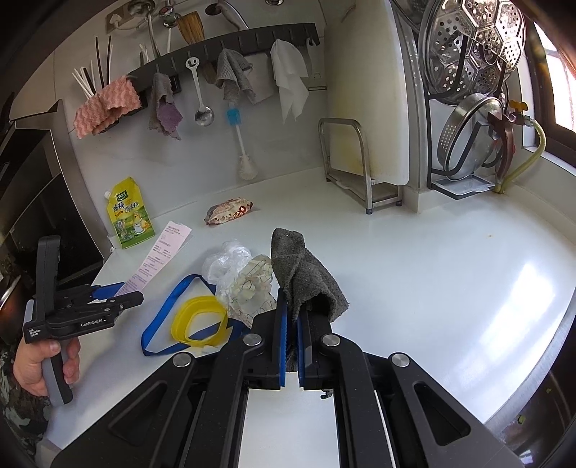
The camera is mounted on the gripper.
What's the depth of pixel (271,356) in this frame?
a) 172mm
b) 262mm
c) 74mm
d) 113mm
c) 74mm
Tell me if the white countertop near (413,273) is nearer to the camera than 110mm.
a) No
b) Yes
a) No
The white countertop near (413,273) from pixel (348,185), distance?
a) 262mm
b) 68mm
c) 35mm
d) 134mm
a) 262mm
checking depth order, pixel (268,426) or pixel (102,283) nearer the camera?
a) pixel (268,426)
b) pixel (102,283)
a) pixel (268,426)
